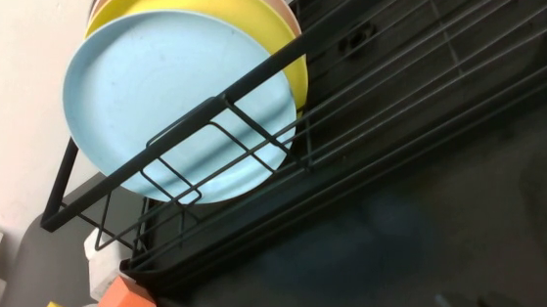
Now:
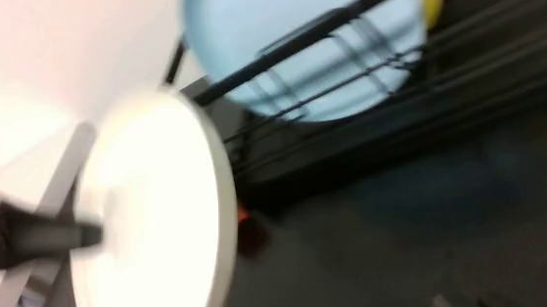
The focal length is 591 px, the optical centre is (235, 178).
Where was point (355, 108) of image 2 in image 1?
[246, 186]
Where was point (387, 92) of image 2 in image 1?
[270, 170]
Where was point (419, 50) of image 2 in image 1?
[294, 128]
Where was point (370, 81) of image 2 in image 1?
[256, 160]
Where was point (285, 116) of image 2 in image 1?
[181, 201]
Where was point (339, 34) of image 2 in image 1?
[218, 121]
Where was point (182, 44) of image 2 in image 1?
[74, 144]
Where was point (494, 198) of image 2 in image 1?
[375, 261]
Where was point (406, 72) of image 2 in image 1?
[287, 149]
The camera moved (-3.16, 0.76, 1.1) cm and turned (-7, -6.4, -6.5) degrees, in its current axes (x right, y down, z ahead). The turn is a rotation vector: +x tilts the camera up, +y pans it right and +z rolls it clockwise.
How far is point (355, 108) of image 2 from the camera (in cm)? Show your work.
In image 1: (246, 186)
Lens distortion: small
Corrected for the turn = (246, 186) rotated by (7, 6.4, 6.5) degrees = (316, 118)
Parallax in x = 316 - 355 = -39 px
Pixels from centre = 316 - 235 = 81 px
Depth = (focal length * move right - pixels from centre * move ahead) / parallax = (591 * (-3.16) - 81 * 1.1) / (-39) = (-1867.56 - 89.1) / (-39) = -1956.66 / (-39) = 50.2 cm
